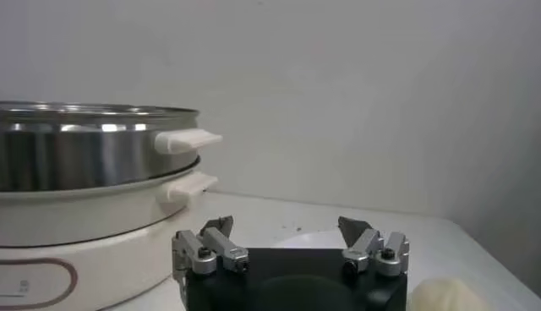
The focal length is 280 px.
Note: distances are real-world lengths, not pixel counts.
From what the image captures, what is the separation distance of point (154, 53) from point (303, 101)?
394 mm

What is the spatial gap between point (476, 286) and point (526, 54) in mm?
475

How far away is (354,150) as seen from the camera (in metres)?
0.66

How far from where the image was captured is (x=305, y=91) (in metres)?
0.65

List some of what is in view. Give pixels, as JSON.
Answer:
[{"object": "steamer", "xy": [94, 161]}]

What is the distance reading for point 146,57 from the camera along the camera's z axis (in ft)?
2.32

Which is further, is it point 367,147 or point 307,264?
point 367,147

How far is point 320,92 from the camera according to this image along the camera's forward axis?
642 mm

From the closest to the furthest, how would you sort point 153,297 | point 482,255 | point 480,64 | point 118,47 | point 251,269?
point 251,269
point 153,297
point 482,255
point 480,64
point 118,47

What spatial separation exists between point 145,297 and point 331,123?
0.49 metres

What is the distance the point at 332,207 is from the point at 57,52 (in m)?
0.84

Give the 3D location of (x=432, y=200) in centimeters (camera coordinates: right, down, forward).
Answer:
(36.6, 9.7, 64.3)

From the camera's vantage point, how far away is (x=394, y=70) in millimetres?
607

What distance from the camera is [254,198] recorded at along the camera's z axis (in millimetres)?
720

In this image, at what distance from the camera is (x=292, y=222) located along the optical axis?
60.1cm

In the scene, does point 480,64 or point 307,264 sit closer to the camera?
point 307,264

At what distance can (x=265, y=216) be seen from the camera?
618mm

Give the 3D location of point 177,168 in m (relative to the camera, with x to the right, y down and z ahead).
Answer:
(-0.112, 0.011, 0.328)
